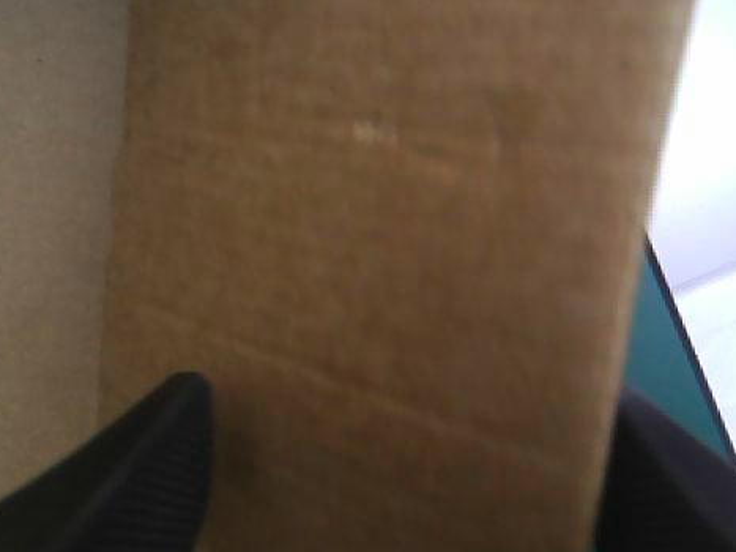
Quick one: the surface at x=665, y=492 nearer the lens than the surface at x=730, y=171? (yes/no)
yes
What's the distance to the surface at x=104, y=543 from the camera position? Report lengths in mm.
80
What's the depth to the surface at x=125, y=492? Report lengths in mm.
87
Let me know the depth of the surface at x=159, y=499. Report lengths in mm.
85
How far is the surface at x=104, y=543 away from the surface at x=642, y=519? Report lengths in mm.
57
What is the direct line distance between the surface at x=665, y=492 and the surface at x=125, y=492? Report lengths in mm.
59
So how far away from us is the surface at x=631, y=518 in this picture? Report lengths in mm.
90
